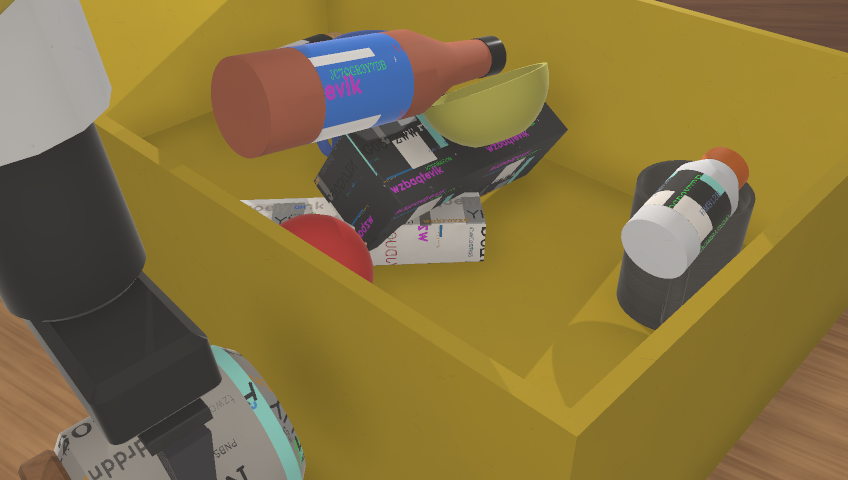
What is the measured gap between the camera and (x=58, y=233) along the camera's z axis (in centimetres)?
25.5

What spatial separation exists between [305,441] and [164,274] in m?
0.13

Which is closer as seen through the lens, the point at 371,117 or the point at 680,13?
the point at 371,117

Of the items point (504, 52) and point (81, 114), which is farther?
point (504, 52)

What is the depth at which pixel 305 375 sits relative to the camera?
405mm

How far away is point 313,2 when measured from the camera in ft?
2.88

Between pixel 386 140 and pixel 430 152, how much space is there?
35mm

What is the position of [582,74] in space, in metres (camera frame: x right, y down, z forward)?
(0.135, -0.141, 0.694)

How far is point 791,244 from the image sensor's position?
38.8 cm

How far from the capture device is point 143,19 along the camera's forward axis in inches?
29.24

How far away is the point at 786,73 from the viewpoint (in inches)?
22.51

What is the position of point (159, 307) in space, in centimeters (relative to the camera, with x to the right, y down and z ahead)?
(-8.9, 2.3, 27.5)

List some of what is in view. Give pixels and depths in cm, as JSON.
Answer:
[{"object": "bottle", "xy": [339, 86], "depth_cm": 49.0}, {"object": "box", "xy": [421, 170], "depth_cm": 58.7}]

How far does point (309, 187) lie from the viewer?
2.362ft

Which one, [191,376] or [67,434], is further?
[67,434]

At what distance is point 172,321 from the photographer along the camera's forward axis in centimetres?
26.8

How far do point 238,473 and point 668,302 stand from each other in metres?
0.29

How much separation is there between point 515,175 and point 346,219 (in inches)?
6.96
